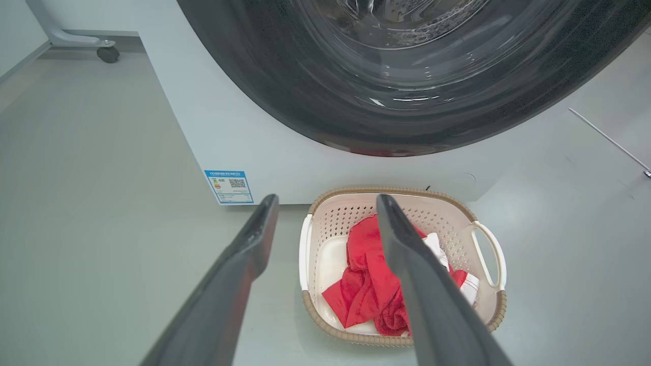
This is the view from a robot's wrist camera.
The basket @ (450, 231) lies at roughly 461 mm from the camera.
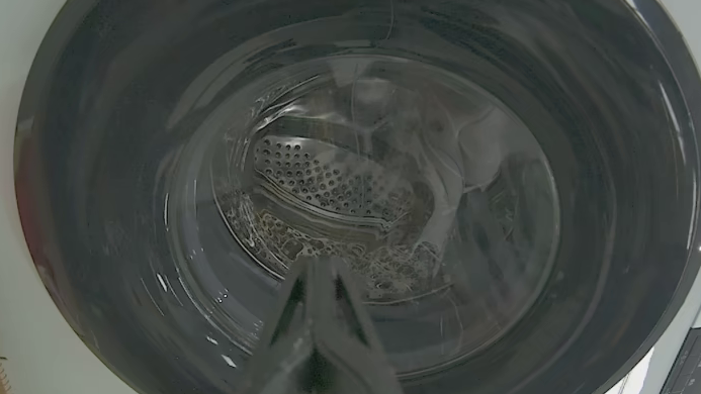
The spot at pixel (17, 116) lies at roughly 316 mm from the camera.
